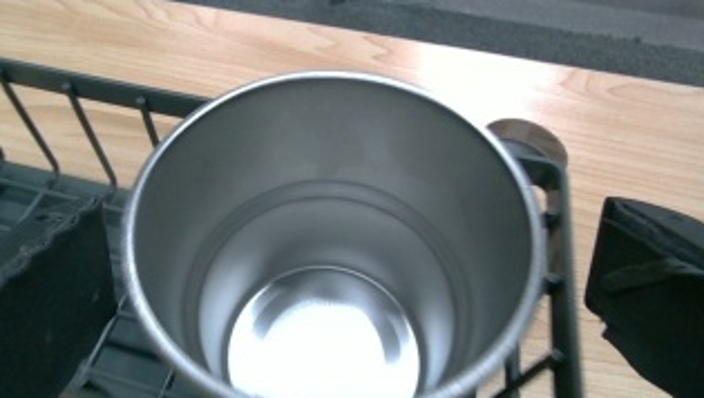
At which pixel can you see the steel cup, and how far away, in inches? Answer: (331, 260), 5.6 inches
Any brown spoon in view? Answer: No
